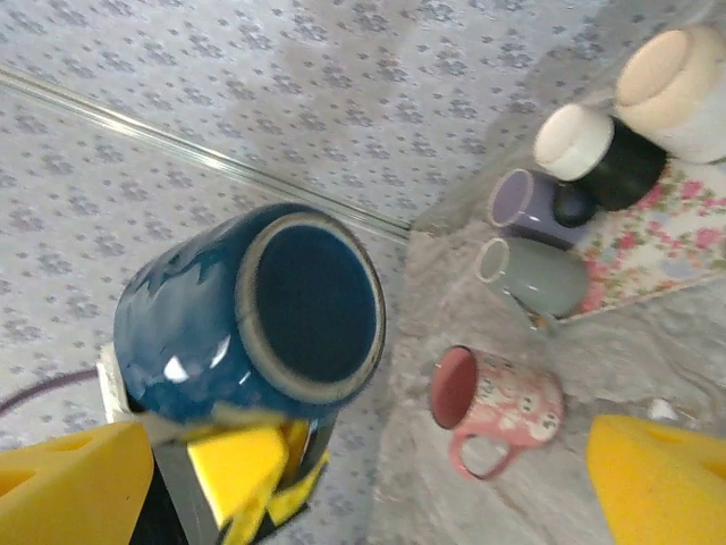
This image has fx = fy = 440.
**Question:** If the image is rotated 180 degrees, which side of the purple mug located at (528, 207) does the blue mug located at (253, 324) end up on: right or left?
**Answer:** right

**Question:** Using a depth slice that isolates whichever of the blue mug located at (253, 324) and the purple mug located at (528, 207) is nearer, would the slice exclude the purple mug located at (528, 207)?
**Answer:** yes

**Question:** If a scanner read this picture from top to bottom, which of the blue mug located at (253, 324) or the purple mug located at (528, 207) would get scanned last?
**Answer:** the blue mug

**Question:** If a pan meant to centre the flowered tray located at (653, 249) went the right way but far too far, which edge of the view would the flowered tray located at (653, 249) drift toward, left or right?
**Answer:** left

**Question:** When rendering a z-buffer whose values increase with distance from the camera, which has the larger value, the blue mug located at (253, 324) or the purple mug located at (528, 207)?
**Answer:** the purple mug

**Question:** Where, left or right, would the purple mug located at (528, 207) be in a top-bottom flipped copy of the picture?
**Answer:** right

